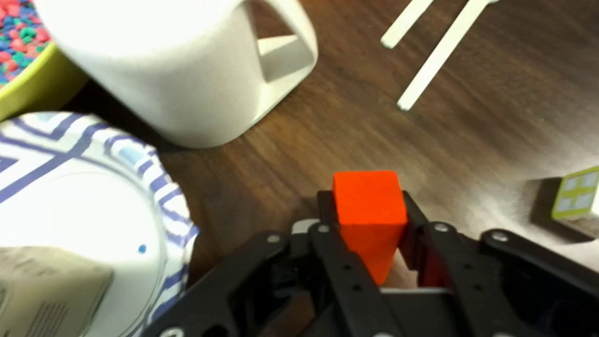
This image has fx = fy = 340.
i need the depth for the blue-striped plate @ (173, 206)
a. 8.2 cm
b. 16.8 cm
b. 16.8 cm
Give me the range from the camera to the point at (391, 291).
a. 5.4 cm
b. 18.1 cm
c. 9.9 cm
c. 9.9 cm
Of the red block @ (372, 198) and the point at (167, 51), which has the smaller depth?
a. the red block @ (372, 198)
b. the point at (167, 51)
b. the point at (167, 51)
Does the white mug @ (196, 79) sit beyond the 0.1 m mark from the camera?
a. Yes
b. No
a. Yes
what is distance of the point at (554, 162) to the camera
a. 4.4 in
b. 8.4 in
b. 8.4 in
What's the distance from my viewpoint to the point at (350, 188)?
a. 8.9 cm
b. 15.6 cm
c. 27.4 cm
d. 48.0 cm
b. 15.6 cm
